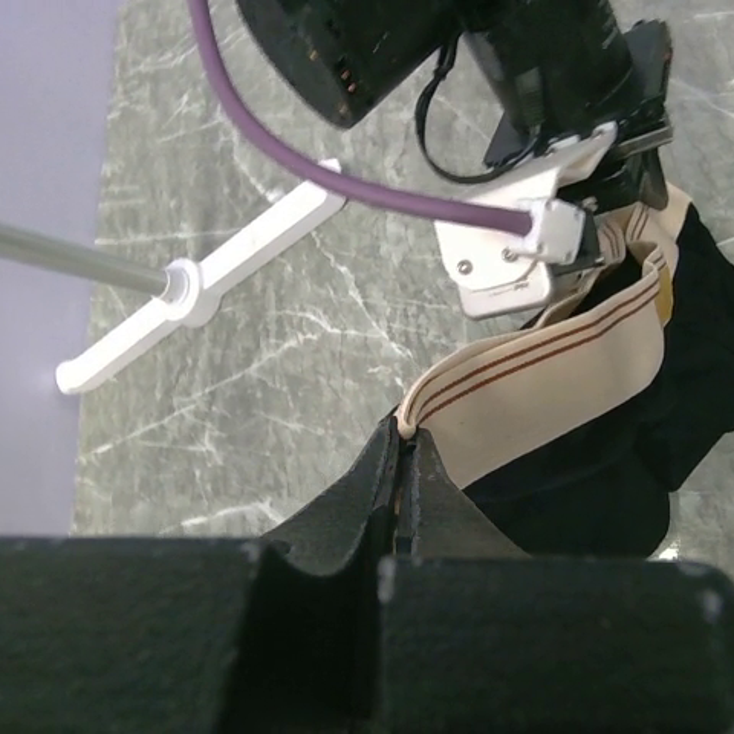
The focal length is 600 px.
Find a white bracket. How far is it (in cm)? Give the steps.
Pixel: (198, 283)
Edges: (174, 261), (217, 311)
Span in the image = √((217 - 174)² + (311 - 261)²) = 66 px
Actual span ≈ 5.7 cm
Depth = focal length · actual span / span in the image = 600 · 5.7 / 66 = 51.8 cm
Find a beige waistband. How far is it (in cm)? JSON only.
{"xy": [514, 390], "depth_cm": 17.3}
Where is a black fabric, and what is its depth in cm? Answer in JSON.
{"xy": [589, 493], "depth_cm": 31.8}
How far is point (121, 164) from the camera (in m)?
0.663
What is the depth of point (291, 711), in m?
0.047
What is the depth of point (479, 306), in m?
0.223
